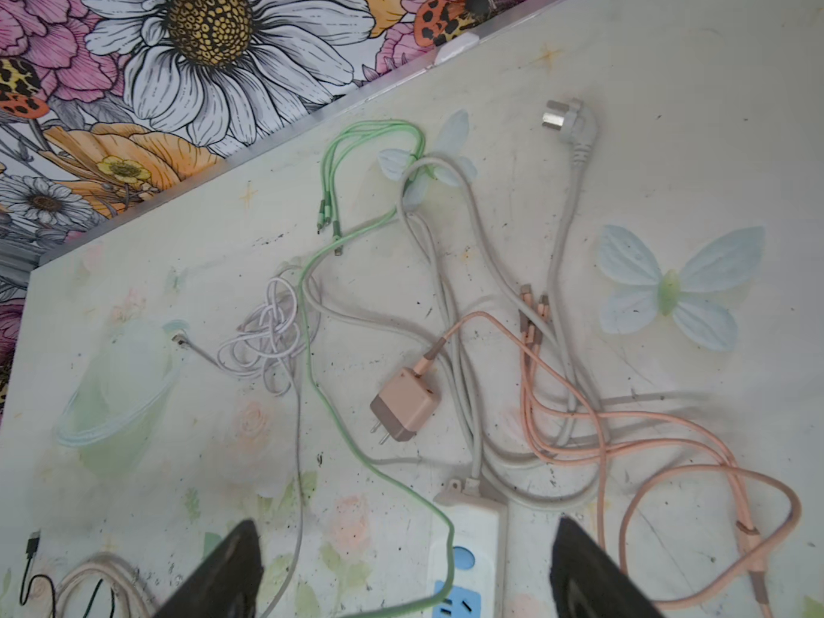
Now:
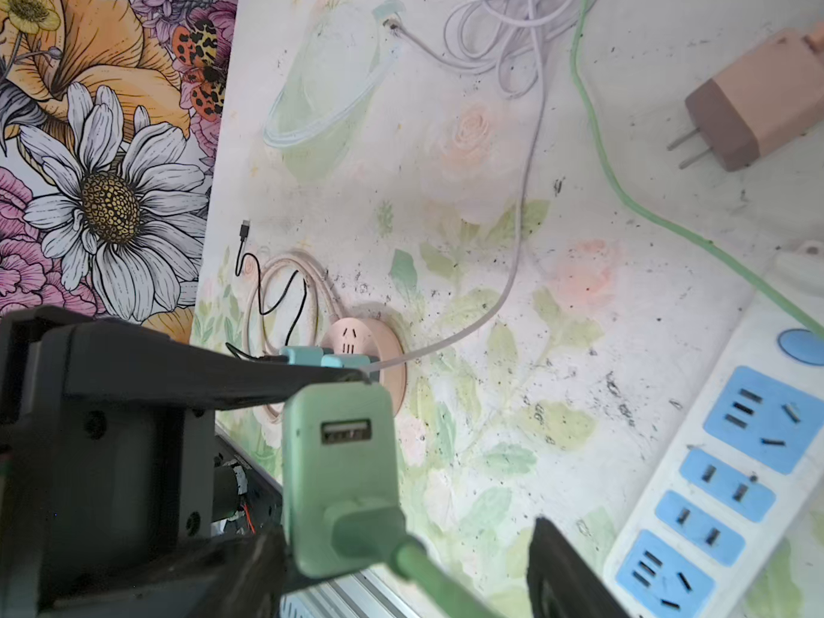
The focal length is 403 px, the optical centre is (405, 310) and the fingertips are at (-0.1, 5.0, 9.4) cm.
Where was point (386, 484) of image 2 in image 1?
out of view
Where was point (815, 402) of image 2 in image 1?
[473, 594]
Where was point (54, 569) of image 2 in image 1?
out of view
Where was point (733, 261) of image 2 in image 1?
[423, 499]
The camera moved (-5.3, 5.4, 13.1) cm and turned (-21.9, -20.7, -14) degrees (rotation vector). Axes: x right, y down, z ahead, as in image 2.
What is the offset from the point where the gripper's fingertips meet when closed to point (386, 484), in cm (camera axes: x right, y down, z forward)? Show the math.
In image 1: out of view, so can't triangulate
Estimated depth ≈ 9.9 cm
Right of the camera ≈ -0.5 cm
Down from the camera ≈ 4.0 cm
From the fingertips = (right, down, depth) - fingertips = (-0.5, 4.0, 9.9) - (-0.1, 5.0, 9.4) = (-0.4, -1.0, 0.5) cm
Is that point where the fingertips would close? maybe
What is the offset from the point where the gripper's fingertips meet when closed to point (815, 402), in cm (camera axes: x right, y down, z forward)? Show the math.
In image 1: (473, 594)
Lens distortion: small
Without the rotation = (473, 594) rotated by (21.9, 20.7, 14) degrees = (560, 444)
Disparity in x = 560 - 815 = -255 px
Pixels from centre = 560 - 405 = 155 px
Depth = (focal length · move right - pixels from centre · move ahead) / disparity = (403 · (-5.3) - 155 · 13.1) / (-255) = (-2135.9 - 2030.5) / (-255) = -4166.4 / (-255) = 16.3 cm
Right of the camera ≈ 16.6 cm
Down from the camera ≈ 3.4 cm
From the fingertips = (right, down, depth) - fingertips = (16.6, 3.4, 16.3) - (-0.1, 5.0, 9.4) = (16.7, -1.6, 6.9) cm
Is that point where the fingertips would close? no
